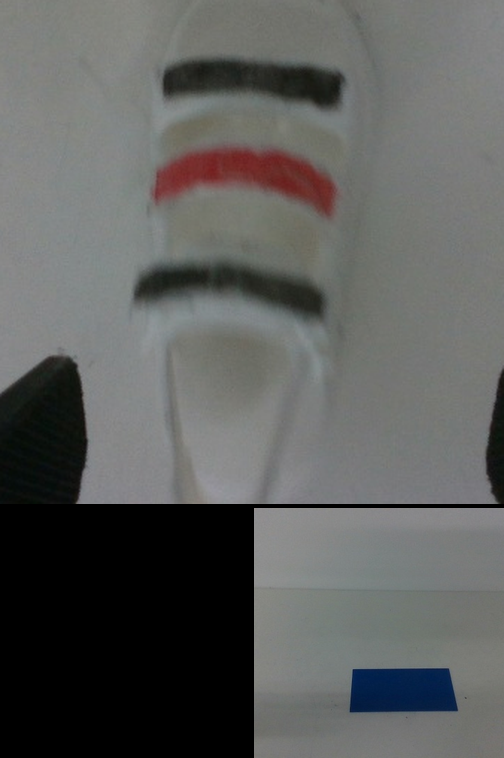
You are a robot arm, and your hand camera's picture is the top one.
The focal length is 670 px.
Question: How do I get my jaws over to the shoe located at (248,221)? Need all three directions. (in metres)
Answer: Left: 0.006 metres, up: 0.019 metres, forward: 0.055 metres.

